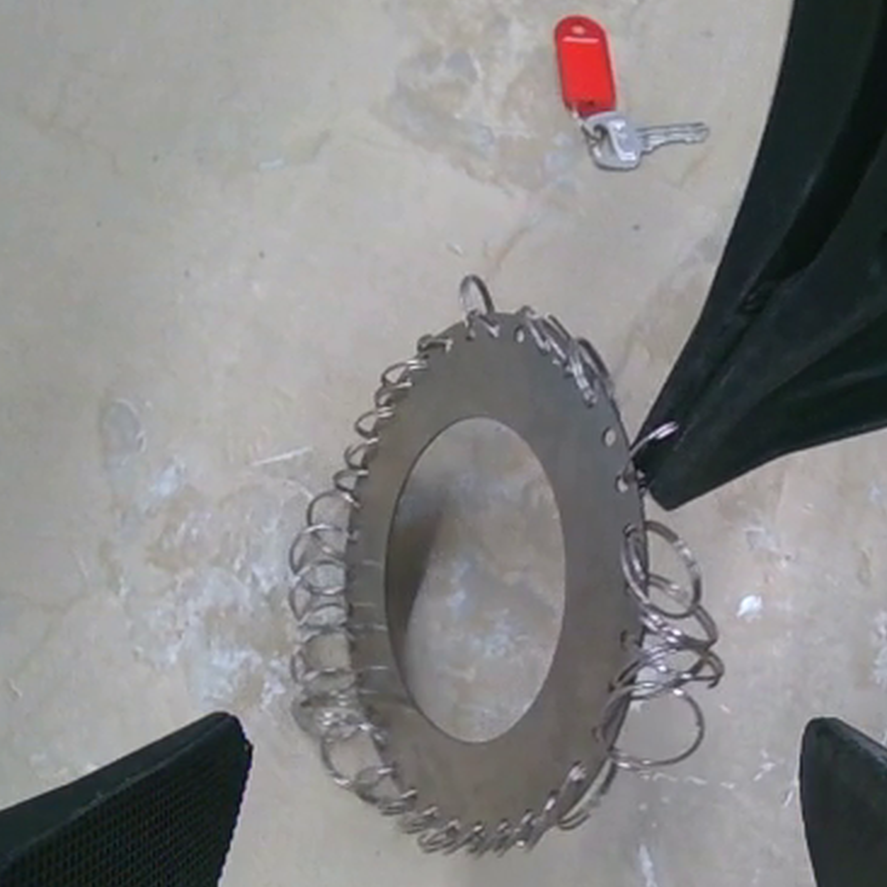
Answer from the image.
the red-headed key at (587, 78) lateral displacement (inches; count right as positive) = +0.6
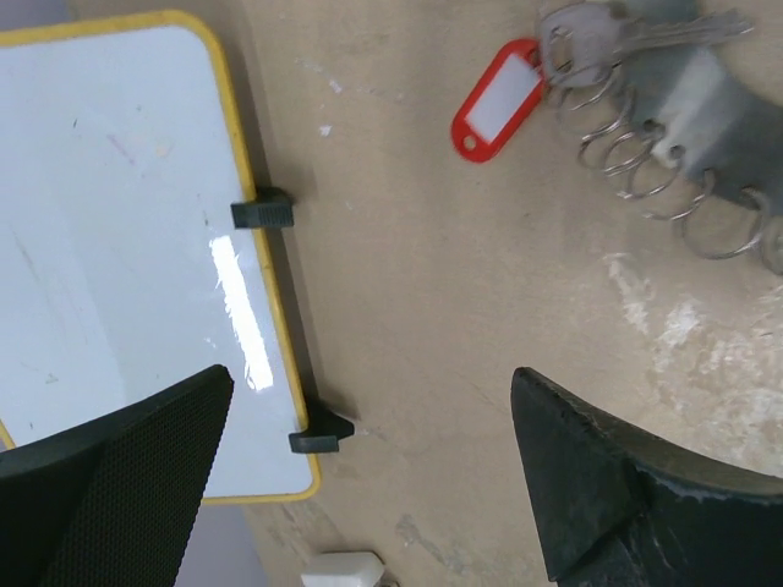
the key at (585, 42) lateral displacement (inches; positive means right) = +2.7
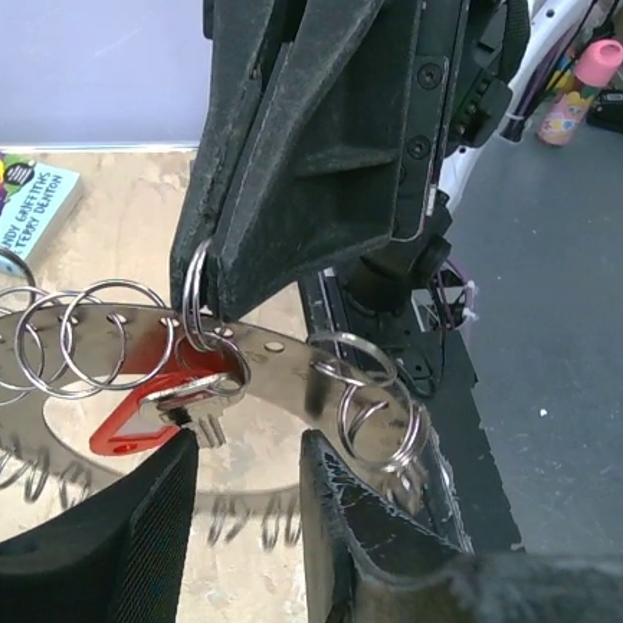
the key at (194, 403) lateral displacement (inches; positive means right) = -0.5
